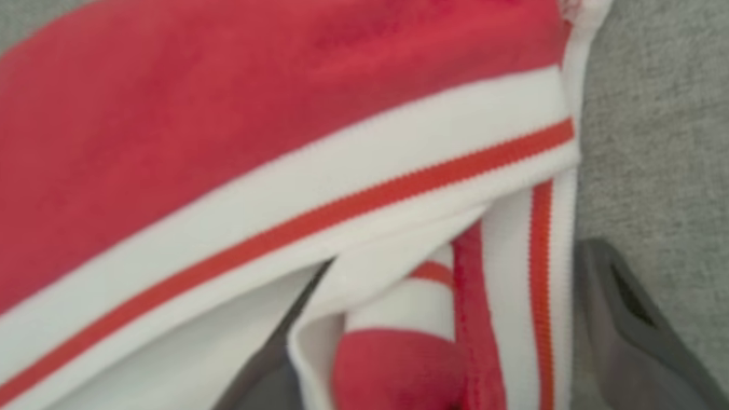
what is distance of the surface at column 532, row 98 to the camera
(Unit: m)

Somewhere near 0.082 meters.

Depth reading at the surface at column 599, row 188? (Unit: m)

The surface at column 599, row 188 sits about 0.085 meters away.

Say the depth of the surface at column 256, row 213. (Unit: m)

The camera is 0.093 meters from the surface at column 256, row 213.

From this vantage point, how far off is the surface at column 367, row 209? (Unit: m)

Depth: 0.086 meters.

